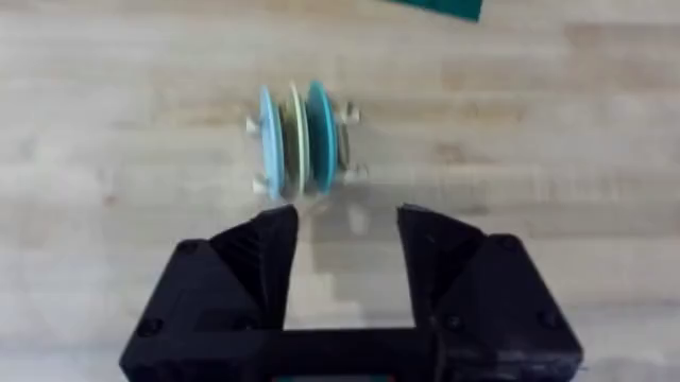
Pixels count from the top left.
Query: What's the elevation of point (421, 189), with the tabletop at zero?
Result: 0.000 metres
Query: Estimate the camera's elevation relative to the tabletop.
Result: 0.443 metres
